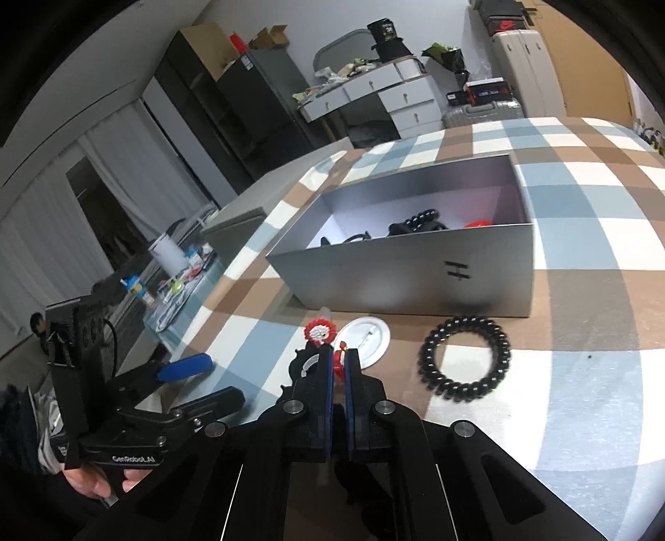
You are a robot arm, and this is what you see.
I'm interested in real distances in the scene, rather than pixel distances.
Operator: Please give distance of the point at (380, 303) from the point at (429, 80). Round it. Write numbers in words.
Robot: one hundred seventy-four centimetres
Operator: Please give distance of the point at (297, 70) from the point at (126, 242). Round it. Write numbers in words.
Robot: three hundred twenty-seven centimetres
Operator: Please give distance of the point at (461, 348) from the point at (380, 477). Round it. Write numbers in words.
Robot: eight centimetres
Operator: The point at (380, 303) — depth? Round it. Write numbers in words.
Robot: seventeen centimetres
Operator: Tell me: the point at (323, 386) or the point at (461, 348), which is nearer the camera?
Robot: the point at (323, 386)
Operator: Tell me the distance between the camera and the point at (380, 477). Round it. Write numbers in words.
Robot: ten centimetres
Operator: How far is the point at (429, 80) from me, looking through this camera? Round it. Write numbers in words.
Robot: one hundred fifteen centimetres
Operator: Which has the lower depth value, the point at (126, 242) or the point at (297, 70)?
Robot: the point at (297, 70)
